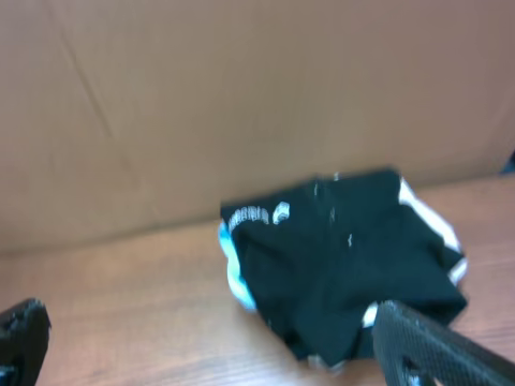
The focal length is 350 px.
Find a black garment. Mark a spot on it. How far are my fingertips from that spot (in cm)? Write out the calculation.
Where the fingertips would meet: at (209, 319), depth ≈ 9.5 cm
Black garment: at (353, 253), depth ≈ 39.1 cm
Ahead = object depth - fingertip depth = 39.1 - 9.5 = 29.6 cm
Right of the fingertips ≈ 16.2 cm
Down from the fingertips ≈ 3.5 cm
Distance = √(ahead² + right² + down²) = √(29.6² + 16.2² + 3.5²) = 33.9 cm
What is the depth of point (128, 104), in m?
0.467
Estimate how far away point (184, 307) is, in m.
0.563
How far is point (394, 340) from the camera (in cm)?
8.5
